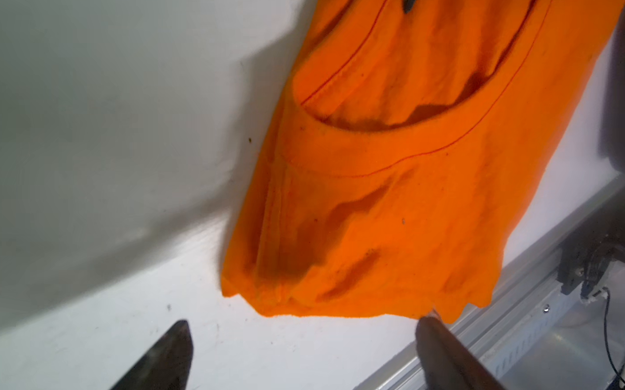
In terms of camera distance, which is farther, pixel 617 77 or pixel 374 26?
pixel 617 77

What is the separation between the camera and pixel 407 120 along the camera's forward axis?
0.129 m

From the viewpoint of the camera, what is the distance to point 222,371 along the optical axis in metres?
0.152

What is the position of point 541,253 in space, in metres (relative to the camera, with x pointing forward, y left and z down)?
(0.295, -0.219, 0.051)

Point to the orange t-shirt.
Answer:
[419,154]

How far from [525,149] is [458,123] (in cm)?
7.1

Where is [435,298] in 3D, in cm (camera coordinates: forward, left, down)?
(20.4, -8.1, 6.3)

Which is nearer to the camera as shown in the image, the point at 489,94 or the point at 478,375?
the point at 478,375

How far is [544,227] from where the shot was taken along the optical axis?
278 millimetres

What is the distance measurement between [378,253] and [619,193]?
14.67 inches

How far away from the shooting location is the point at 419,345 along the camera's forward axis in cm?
10.2

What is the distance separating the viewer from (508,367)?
34.2 cm

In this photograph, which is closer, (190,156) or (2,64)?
(2,64)

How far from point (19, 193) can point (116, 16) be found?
5.7cm

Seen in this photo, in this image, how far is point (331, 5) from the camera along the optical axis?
0.336 ft

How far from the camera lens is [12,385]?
0.354ft

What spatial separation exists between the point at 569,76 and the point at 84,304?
26.5cm

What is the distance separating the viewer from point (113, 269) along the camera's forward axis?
0.110 m
